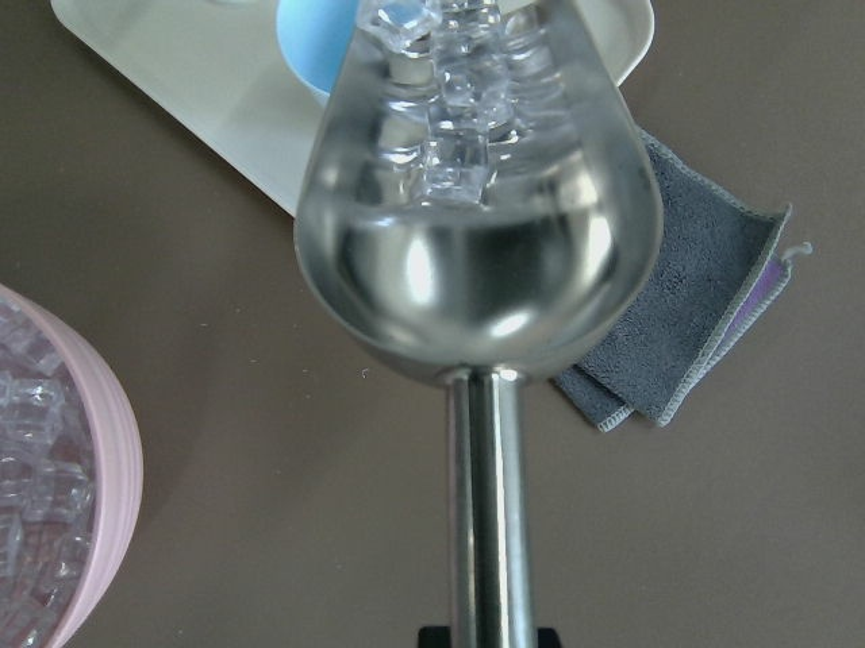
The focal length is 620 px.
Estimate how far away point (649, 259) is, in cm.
13.3
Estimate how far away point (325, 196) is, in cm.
13.3
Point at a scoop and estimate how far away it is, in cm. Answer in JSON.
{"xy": [481, 293], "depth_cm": 11.8}
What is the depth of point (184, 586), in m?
0.334
